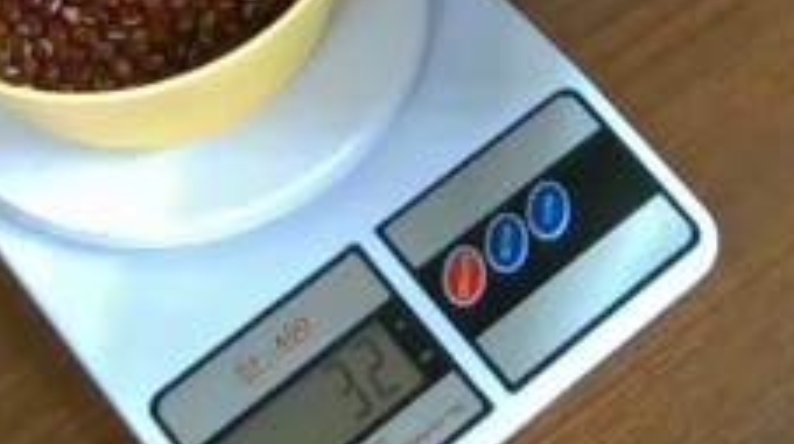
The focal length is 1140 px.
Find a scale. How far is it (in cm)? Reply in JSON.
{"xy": [337, 281], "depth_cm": 29.4}
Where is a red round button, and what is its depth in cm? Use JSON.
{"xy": [463, 267], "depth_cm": 29.6}
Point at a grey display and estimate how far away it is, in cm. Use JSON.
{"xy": [355, 386], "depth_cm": 28.7}
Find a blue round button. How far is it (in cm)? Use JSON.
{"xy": [547, 197], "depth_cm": 30.1}
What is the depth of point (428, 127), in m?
0.305
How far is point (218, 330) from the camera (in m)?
0.290
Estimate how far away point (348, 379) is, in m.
0.288
